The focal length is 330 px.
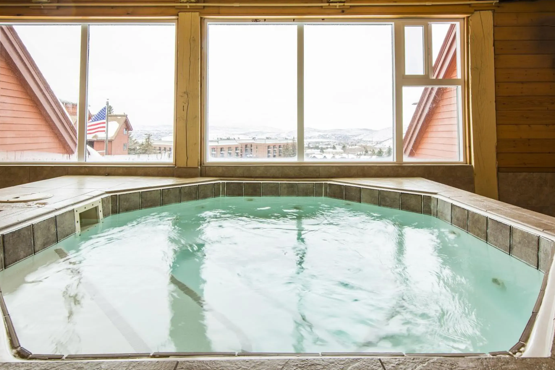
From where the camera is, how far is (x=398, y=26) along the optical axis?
14.2ft

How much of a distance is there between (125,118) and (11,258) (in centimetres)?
318

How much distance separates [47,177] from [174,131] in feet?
5.69

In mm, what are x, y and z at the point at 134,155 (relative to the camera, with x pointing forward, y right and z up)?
(4435, -1961, 410)

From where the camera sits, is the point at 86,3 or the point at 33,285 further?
the point at 86,3

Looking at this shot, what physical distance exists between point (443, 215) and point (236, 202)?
2050mm

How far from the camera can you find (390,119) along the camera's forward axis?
446 cm

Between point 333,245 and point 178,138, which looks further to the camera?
point 178,138

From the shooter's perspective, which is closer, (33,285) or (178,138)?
(33,285)

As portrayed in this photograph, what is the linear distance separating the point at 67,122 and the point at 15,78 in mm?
968

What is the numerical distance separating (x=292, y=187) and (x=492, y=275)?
2.39m

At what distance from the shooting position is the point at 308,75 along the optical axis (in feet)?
14.6

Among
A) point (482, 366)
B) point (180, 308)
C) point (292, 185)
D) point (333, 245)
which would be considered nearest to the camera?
point (482, 366)

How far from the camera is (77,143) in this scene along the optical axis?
4.34m

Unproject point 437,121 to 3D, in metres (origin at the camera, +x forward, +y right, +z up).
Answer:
(4.41, 2.15, 0.86)

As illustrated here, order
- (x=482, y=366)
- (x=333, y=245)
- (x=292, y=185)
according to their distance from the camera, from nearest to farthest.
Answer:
1. (x=482, y=366)
2. (x=333, y=245)
3. (x=292, y=185)

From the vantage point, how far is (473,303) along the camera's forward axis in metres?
1.45

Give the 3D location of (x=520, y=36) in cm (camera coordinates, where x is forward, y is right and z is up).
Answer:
(411, 305, 187)

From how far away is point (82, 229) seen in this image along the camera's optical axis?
2.43 metres

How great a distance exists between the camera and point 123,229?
2.55 meters

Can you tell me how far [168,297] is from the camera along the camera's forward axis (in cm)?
145

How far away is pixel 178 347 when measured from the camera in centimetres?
108

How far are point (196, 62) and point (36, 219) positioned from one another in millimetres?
2933
